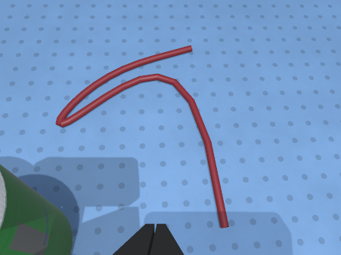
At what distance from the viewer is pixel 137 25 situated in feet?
1.100

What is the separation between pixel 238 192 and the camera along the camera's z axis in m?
0.254

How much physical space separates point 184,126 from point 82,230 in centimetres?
12.2

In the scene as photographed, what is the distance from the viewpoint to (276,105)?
0.295m

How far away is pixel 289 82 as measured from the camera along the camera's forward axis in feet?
1.013

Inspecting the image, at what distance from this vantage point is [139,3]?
1.151ft

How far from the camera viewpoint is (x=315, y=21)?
1.147 ft

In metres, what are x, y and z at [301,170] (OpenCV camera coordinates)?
(0.115, 0.038, 0.265)

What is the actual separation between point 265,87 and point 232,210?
0.129m

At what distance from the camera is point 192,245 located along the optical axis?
0.234m

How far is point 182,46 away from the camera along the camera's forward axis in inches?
12.76

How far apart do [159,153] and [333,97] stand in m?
0.183

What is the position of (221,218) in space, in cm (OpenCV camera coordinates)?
(4.0, 7.1, 23.8)

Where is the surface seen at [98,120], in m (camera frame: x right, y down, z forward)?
(-0.066, -0.007, 0.280)

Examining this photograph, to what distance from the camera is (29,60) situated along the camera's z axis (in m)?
0.307
